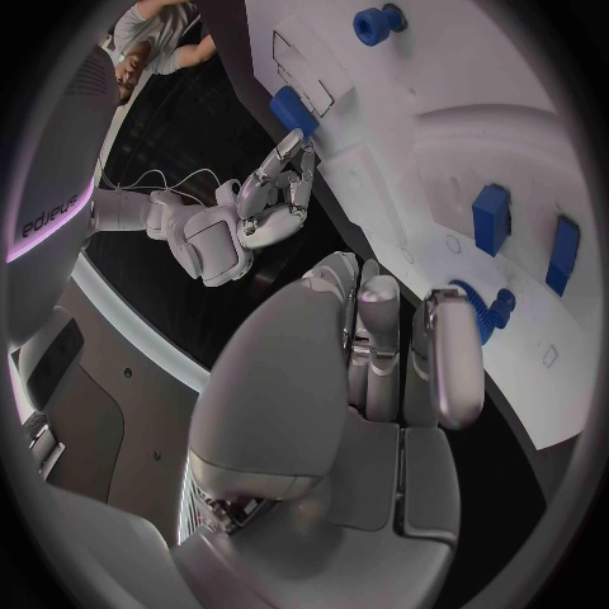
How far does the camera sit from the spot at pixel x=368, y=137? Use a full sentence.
The spot at pixel x=368, y=137 has a depth from the camera of 12.2 cm.
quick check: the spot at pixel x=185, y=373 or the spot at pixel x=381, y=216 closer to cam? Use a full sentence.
When the spot at pixel x=185, y=373 and the spot at pixel x=381, y=216 are compared by distance to the camera, the closer is the spot at pixel x=381, y=216.
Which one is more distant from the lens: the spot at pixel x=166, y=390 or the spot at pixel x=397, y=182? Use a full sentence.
As for the spot at pixel x=166, y=390 and the spot at pixel x=397, y=182, the farther away is the spot at pixel x=166, y=390.
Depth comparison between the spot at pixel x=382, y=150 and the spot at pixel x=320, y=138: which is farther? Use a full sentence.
Of the spot at pixel x=382, y=150 and the spot at pixel x=320, y=138, the more remote from the camera is the spot at pixel x=320, y=138.
